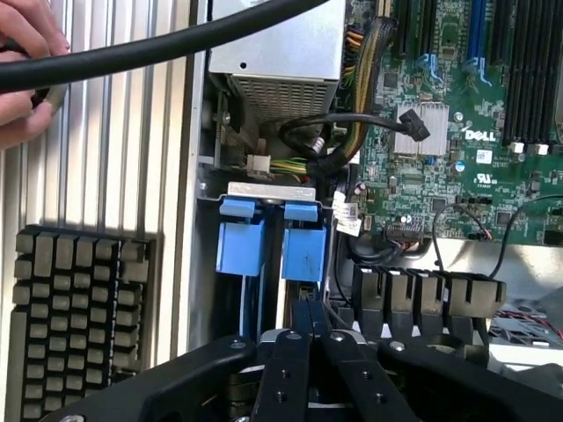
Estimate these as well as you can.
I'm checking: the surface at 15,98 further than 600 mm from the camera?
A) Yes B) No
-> B)
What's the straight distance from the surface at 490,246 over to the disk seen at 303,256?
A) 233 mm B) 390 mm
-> A)
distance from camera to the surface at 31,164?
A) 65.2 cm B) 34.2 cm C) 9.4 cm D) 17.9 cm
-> B)
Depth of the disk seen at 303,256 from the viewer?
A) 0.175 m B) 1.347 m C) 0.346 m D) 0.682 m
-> A)
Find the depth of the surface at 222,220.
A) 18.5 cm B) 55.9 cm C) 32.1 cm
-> A)
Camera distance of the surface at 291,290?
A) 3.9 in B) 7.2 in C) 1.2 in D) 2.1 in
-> B)
